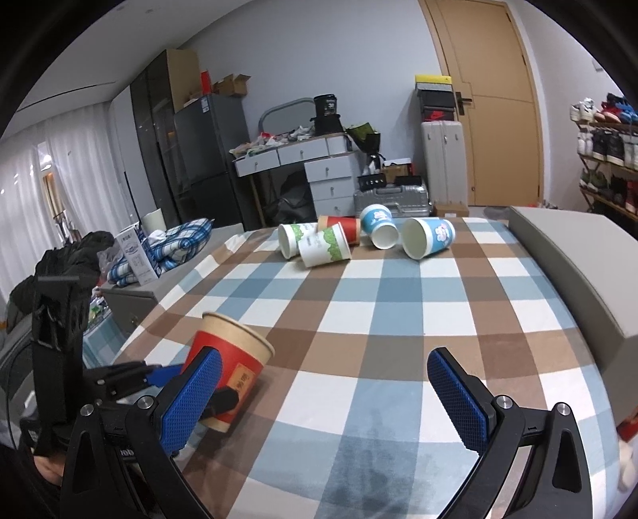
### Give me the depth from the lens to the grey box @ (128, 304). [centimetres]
46.7 cm

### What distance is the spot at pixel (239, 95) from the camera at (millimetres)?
1773 mm

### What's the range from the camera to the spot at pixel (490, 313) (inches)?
9.9 in

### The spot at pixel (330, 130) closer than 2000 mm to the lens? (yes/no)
Yes

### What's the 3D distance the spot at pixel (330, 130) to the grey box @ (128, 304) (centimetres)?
164.5 cm

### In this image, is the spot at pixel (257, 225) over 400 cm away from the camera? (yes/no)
No

